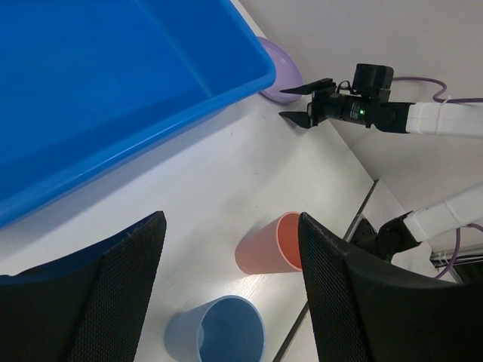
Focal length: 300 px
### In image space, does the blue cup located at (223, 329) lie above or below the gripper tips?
Below

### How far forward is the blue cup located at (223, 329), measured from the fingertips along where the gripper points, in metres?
0.016 m

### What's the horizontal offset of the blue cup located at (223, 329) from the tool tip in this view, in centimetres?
Left by 1.7 cm

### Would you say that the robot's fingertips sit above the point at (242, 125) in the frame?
No

